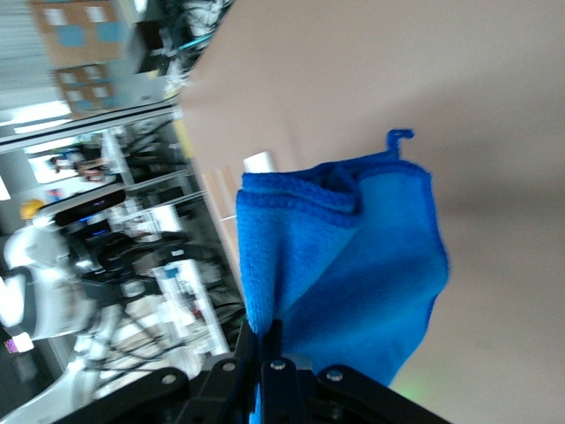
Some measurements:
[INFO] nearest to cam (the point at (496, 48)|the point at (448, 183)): point at (496, 48)
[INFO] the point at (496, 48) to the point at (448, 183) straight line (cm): 16.3
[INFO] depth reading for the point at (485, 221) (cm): 41.9
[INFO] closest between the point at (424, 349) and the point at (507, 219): point at (507, 219)
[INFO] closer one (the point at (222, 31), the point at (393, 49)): point at (393, 49)
